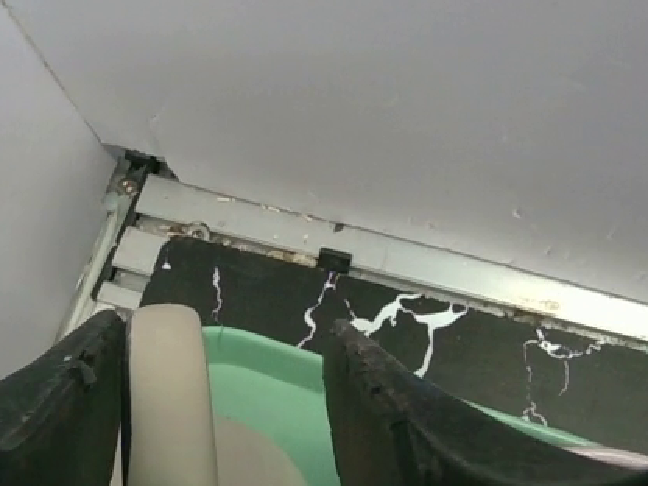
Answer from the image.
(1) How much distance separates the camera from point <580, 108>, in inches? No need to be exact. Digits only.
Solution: 8
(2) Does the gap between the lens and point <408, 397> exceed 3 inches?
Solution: yes
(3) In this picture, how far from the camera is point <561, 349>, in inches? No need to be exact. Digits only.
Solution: 11
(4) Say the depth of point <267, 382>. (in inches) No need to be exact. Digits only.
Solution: 10
